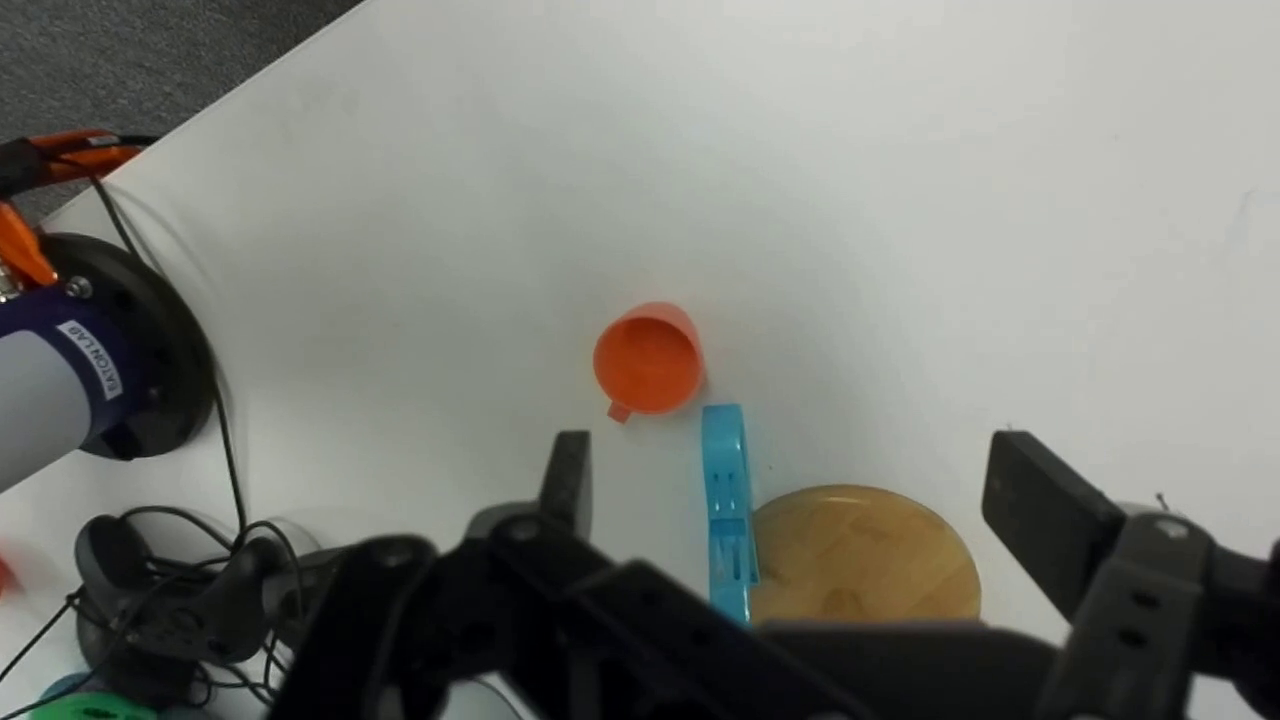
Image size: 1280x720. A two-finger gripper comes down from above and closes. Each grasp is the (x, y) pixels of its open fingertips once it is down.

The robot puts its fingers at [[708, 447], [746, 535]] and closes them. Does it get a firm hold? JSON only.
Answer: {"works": false, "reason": "too_narrow"}

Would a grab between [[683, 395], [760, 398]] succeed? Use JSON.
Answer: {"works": false, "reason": "slips"}

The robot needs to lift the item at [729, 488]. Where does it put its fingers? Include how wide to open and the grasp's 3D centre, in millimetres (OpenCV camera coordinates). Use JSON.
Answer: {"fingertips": [[691, 500], [766, 499]], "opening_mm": 44, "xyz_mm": [50, 81, 429]}

